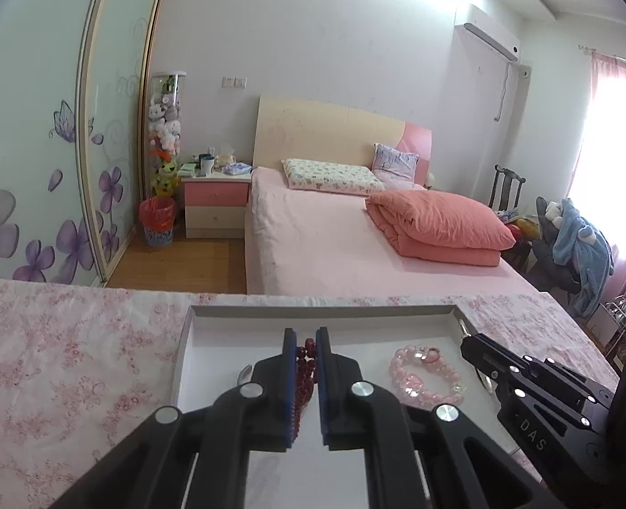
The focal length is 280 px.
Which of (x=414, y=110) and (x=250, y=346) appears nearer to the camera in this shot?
(x=250, y=346)

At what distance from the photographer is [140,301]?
0.925 ft

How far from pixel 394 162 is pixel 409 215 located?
1.090 meters

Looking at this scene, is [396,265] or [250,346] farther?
[396,265]

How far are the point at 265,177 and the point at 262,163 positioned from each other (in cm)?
24.3

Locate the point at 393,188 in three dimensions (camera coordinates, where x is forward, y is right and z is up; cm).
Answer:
(193.8, 59.5, 48.8)

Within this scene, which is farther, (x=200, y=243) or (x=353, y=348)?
(x=200, y=243)

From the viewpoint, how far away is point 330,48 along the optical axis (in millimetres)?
1668

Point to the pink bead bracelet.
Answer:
[424, 376]

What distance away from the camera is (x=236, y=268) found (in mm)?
1634

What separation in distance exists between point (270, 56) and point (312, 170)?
3.139 ft

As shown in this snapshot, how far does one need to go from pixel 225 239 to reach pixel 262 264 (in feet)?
3.290

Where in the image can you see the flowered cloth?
[46, 363]

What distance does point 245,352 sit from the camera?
251 millimetres

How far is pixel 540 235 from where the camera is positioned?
161.4 cm

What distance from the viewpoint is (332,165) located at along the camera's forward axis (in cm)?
194.8

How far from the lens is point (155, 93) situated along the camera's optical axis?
1.422m

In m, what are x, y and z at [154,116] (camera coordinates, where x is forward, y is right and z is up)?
(1.456, -1.043, 0.941)

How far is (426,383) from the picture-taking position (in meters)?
0.250
